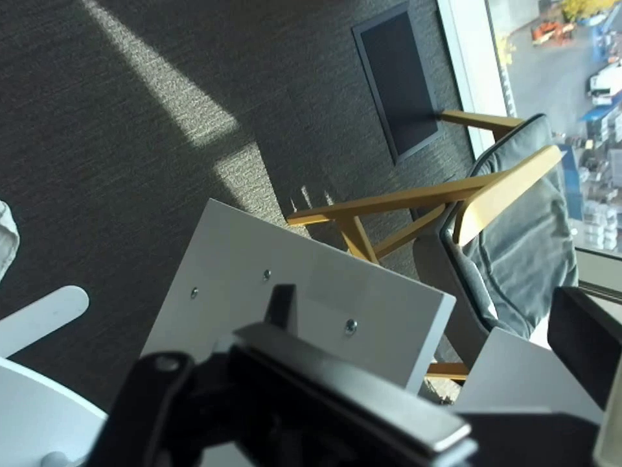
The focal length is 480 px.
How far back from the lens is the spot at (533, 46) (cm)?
Maybe 200.0 cm.

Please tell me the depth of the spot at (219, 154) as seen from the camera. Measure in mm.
It's roughly 1386 mm from the lens.

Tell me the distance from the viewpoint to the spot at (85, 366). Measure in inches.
The spot at (85, 366) sits about 51.5 in away.

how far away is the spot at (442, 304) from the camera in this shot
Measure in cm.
The spot at (442, 304) sits about 20.5 cm away.

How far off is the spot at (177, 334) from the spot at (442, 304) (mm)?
I'd say 273 mm.

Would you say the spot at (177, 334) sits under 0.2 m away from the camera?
No.

